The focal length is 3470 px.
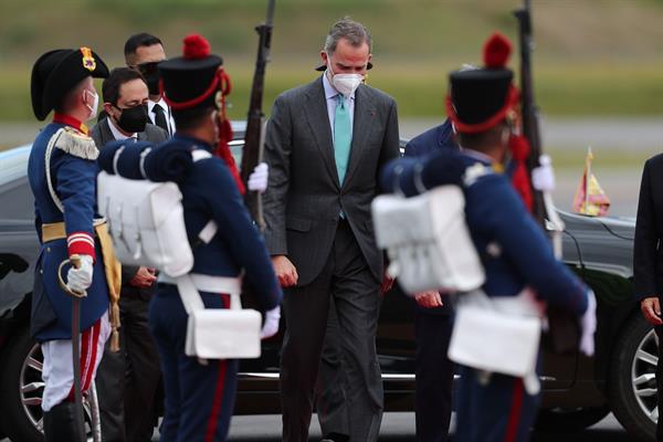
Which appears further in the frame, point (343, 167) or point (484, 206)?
point (343, 167)

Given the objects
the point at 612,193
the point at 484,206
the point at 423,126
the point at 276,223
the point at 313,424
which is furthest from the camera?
the point at 423,126

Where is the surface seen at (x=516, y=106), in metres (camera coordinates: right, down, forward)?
(0.66, -0.41, 12.34)

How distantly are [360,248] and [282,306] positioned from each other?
1.10 m

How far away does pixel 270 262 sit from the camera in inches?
512

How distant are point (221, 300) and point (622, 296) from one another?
20.7 ft

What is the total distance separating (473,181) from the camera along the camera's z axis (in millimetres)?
11523

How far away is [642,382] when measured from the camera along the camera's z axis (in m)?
18.8

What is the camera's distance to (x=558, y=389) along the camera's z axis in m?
18.7

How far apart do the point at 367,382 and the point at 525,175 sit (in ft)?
15.1

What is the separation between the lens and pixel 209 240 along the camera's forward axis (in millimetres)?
12836

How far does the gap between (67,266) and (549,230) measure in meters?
3.71

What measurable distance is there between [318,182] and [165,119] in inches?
58.5

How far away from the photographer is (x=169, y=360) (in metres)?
13.2

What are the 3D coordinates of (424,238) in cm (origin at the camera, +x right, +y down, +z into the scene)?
(31, 6, 1144)

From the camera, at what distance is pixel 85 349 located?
49.6ft

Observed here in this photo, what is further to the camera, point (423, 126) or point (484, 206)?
point (423, 126)

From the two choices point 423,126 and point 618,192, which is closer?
point 618,192

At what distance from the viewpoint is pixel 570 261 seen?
18828mm

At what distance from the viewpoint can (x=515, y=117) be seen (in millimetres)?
12250

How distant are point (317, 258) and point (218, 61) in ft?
12.4

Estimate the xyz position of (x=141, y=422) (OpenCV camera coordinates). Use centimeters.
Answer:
(-95, 101, 1731)

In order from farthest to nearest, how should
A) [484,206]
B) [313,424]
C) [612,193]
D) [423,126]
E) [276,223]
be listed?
[423,126] > [612,193] > [313,424] > [276,223] > [484,206]
